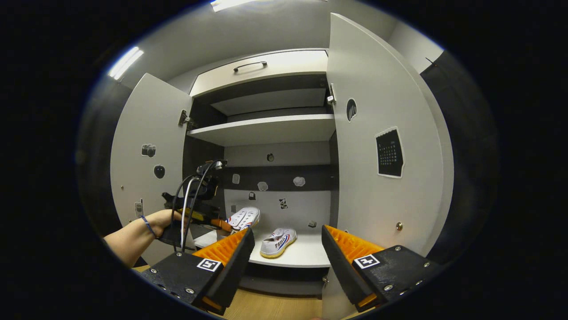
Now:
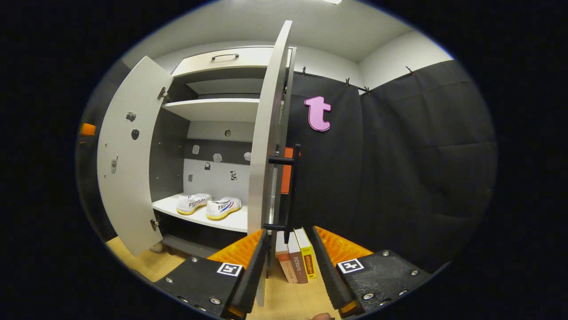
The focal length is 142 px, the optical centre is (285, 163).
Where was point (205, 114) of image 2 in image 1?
[241, 138]
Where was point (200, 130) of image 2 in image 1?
[238, 157]
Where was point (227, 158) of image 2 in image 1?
[274, 185]
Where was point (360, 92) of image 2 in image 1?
hidden
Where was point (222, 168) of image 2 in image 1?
[269, 196]
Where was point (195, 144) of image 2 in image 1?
[235, 173]
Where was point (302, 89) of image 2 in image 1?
hidden
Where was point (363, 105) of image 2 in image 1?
hidden
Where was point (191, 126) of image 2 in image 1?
[226, 153]
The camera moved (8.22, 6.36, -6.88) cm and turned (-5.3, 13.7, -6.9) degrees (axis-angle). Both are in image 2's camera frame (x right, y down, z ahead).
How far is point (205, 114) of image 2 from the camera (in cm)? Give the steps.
Match in image 1: (241, 138)
Lens distortion: too large to triangulate
Estimated depth ≈ 50.4 cm
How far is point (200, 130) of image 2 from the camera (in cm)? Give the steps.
Match in image 1: (238, 157)
Lens distortion: too large to triangulate
Estimated depth ≈ 59.7 cm
